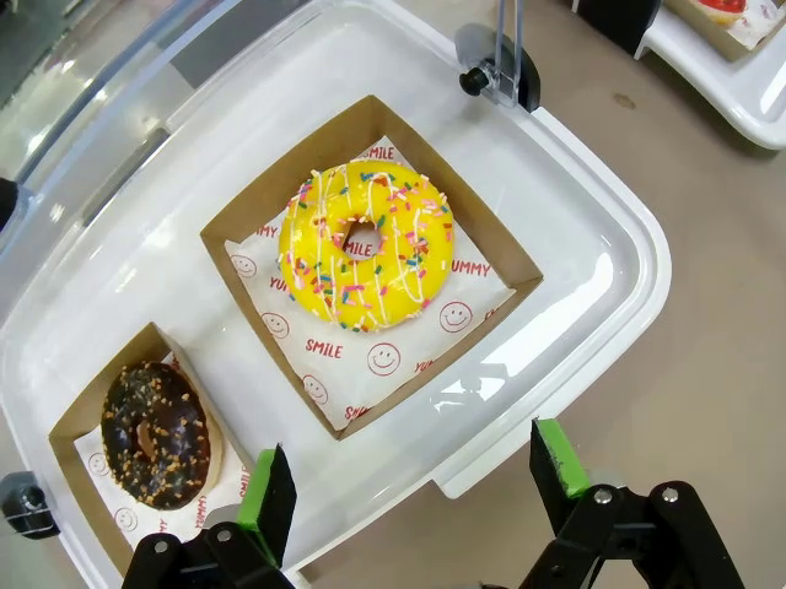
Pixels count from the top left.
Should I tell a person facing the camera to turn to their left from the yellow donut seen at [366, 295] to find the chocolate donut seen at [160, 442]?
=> No.
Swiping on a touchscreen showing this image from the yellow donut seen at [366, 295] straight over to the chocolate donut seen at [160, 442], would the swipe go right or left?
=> Left.
